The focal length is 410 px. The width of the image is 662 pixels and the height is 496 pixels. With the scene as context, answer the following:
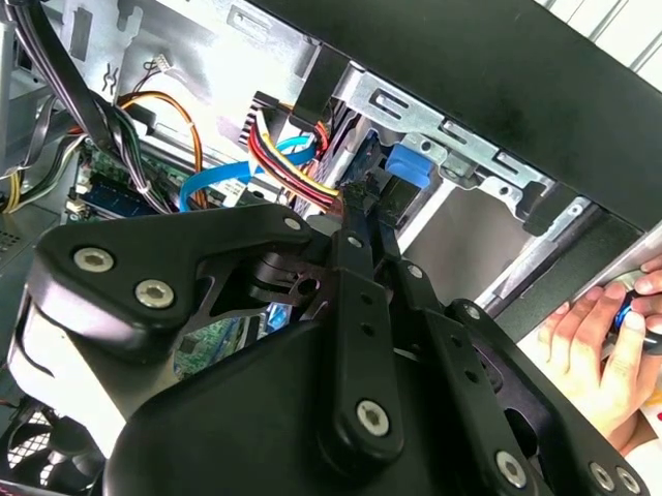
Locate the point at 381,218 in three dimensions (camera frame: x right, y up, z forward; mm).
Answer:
(18, 10, 145)

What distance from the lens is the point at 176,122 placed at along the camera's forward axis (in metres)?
0.298

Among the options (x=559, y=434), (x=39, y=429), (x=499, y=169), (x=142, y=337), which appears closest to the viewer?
(x=142, y=337)

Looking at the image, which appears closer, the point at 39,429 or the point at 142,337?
the point at 142,337

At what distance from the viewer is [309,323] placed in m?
0.088

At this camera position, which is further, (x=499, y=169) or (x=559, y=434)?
(x=499, y=169)

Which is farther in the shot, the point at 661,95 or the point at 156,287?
the point at 661,95

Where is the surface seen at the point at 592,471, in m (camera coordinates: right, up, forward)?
(0.051, -0.044, 0.079)

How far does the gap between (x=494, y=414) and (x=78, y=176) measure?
33.2 centimetres

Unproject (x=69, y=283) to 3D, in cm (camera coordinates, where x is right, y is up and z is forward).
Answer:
(-4.2, -0.6, 6.5)

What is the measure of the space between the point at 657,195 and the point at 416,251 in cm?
17.2

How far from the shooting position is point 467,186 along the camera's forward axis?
0.506 ft

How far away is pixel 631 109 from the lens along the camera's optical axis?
0.122 meters

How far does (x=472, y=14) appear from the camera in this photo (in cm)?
11.0

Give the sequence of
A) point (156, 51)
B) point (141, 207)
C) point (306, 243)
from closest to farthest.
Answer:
point (306, 243)
point (156, 51)
point (141, 207)

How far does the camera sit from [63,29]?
0.216 meters

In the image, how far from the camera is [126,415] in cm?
6.2

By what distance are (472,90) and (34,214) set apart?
1.155 feet

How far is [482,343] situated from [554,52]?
3.31 inches

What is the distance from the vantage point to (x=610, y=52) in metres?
0.267

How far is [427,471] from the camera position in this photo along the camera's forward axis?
0.223 feet

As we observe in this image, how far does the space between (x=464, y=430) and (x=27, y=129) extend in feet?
0.829

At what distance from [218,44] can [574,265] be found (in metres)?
0.249
